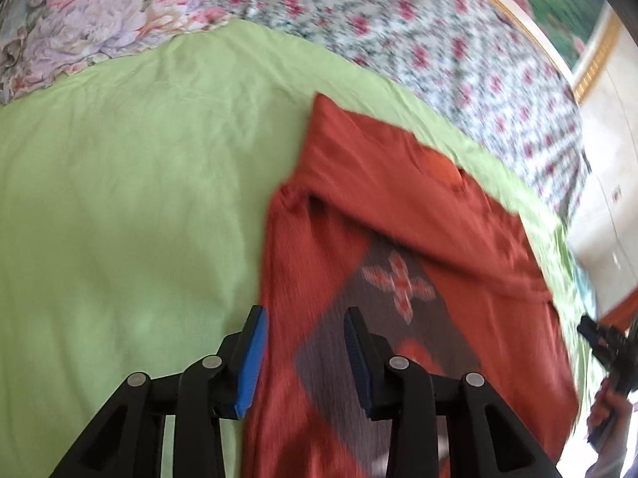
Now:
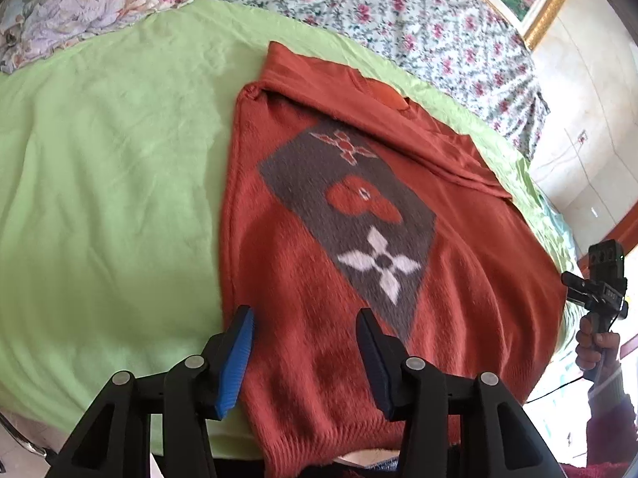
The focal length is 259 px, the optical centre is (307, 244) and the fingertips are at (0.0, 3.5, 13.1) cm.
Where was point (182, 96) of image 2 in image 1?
[194, 195]
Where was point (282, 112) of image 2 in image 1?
[328, 231]
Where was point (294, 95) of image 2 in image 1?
[346, 207]
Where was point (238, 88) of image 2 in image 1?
[271, 184]
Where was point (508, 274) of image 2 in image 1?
[535, 411]
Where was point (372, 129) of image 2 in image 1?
[432, 249]
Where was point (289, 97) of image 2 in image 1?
[339, 209]
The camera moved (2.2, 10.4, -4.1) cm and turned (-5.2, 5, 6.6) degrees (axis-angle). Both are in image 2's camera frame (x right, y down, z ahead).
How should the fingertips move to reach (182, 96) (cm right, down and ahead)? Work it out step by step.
Same point in image 1: (194, 195)
Lens distortion: too large to triangulate
Estimated depth: about 20.1 cm
Right of the camera: about -12.2 cm
Down from the camera: about -14.4 cm
Offset = (right, down, depth) - fingertips = (-12.2, -14.4, 20.1) - (0.0, 3.5, 13.1) = (-12.2, -17.9, 7.0) cm
If I closed now, would that point be between the fingertips? no
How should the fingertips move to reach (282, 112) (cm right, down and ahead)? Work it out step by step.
Same point in image 1: (328, 231)
Lens distortion: too large to triangulate
Estimated depth: about 23.1 cm
Right of the camera: about -2.4 cm
Down from the camera: about -13.0 cm
Offset = (right, down, depth) - fingertips = (-2.4, -13.0, 23.1) - (0.0, 3.5, 13.1) = (-2.4, -16.5, 10.0) cm
If I closed now, would that point be between the fingertips? no
